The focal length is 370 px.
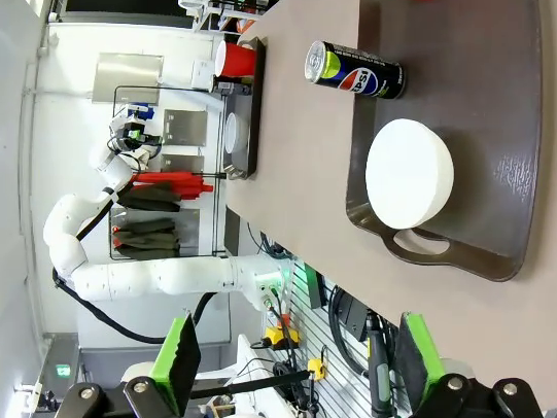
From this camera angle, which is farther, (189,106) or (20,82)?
(189,106)

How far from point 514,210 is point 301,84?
0.524 metres

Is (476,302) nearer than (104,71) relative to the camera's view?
Yes

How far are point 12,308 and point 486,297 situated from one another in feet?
13.513

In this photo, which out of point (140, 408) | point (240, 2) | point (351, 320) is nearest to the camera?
point (140, 408)

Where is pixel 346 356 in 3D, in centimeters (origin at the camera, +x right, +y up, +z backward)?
(15.7, -34.4, -81.4)

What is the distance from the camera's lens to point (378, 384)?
2.092ft

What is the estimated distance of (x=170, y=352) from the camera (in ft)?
0.364

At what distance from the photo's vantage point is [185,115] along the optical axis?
12.968ft

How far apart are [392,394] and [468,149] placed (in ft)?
1.678

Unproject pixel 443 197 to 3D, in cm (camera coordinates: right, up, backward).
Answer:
(15.7, 1.2, -33.3)

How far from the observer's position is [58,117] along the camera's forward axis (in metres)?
3.488

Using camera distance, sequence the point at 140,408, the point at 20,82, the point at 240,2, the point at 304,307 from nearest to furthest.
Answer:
the point at 140,408 < the point at 304,307 < the point at 240,2 < the point at 20,82

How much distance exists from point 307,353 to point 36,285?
409.8 centimetres

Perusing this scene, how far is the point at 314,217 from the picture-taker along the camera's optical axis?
26.49 inches

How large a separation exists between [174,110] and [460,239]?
3937 millimetres

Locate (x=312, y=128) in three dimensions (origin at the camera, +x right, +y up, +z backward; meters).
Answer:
(0.062, 0.150, -0.679)

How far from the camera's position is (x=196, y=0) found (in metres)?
2.517

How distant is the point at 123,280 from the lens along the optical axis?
1014 mm

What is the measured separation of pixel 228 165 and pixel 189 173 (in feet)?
9.897

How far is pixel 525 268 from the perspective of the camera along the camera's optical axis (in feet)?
0.925

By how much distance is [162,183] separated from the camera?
3949 millimetres

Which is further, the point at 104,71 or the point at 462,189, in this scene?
the point at 104,71
